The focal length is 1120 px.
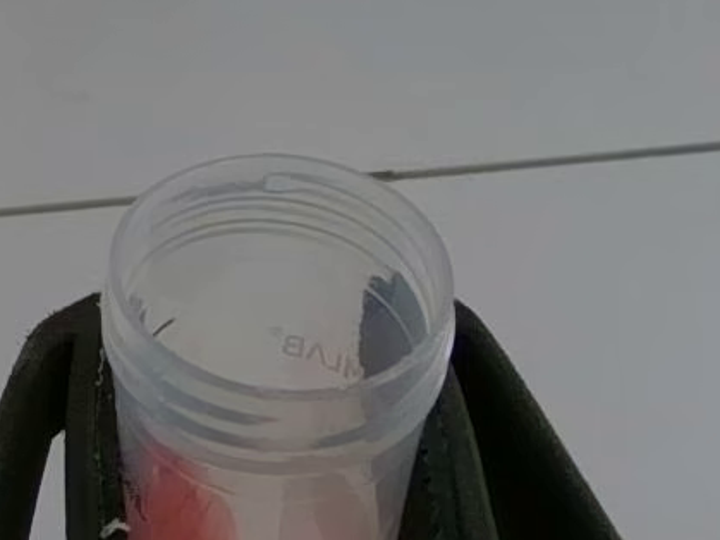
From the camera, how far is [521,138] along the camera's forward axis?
429 mm

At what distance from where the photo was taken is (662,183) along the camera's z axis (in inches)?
16.31

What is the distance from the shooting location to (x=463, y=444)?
0.10m

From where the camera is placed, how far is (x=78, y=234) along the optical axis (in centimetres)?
42.1

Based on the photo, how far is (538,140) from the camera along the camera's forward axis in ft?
1.41

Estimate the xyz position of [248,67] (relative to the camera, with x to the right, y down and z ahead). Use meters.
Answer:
(-0.047, -0.081, 0.461)

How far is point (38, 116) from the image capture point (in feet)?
1.50

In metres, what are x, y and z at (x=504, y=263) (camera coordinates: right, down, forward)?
(0.047, -0.001, 0.401)

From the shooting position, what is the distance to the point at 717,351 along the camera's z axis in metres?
0.38

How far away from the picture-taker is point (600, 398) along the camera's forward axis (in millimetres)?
371

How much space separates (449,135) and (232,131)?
83 mm

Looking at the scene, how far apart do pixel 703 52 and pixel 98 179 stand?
229mm

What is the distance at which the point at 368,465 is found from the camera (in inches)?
4.11

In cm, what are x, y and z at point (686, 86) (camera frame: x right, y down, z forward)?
(11.3, -6.4, 43.5)
